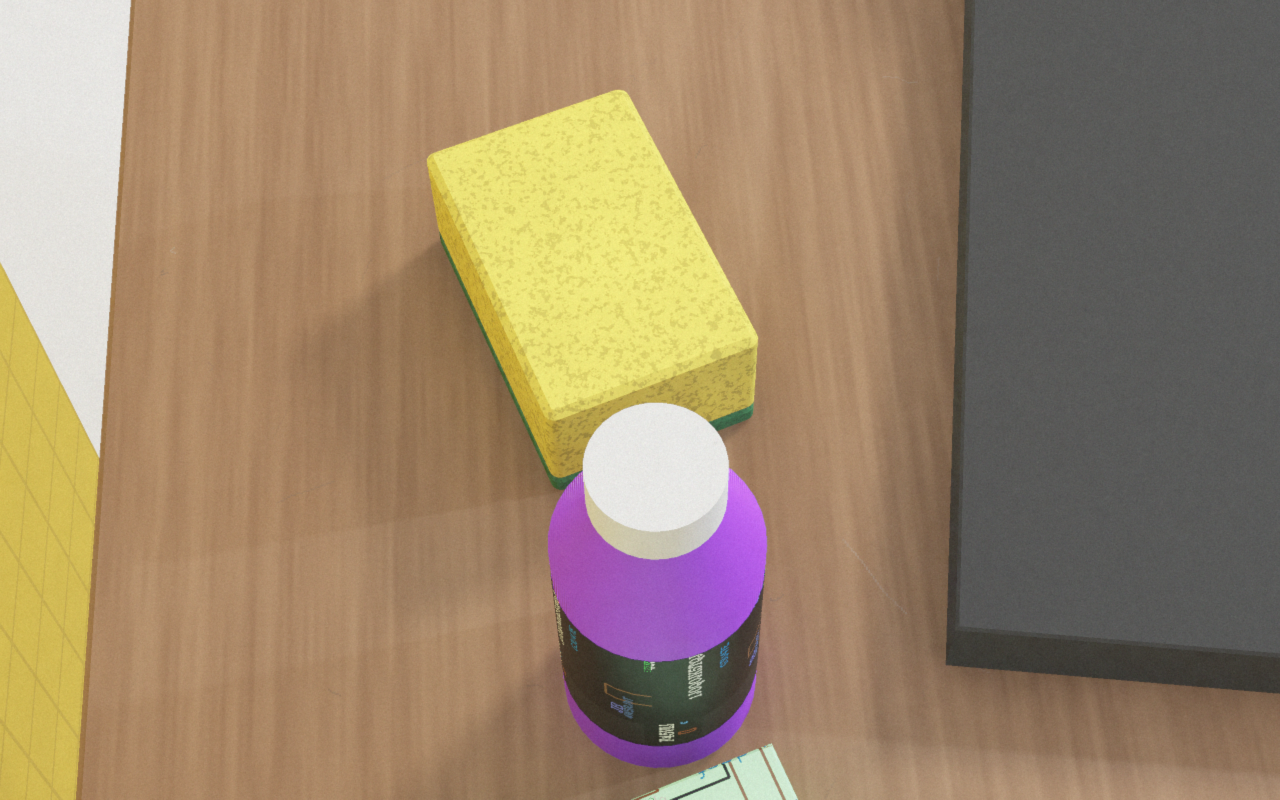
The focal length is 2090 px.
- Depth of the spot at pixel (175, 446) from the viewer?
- Depth: 562 millimetres.
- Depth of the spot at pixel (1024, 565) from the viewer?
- Depth: 513 millimetres.
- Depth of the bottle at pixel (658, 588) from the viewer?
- Depth: 439 millimetres.
